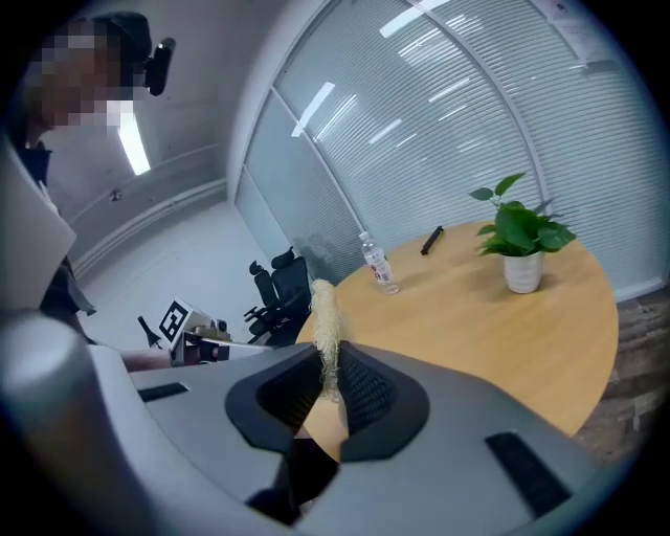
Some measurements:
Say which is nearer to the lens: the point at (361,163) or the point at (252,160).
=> the point at (361,163)
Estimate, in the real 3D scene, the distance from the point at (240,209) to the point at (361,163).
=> 8.5ft
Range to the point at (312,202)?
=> 4.7ft
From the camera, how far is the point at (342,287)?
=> 2.8ft
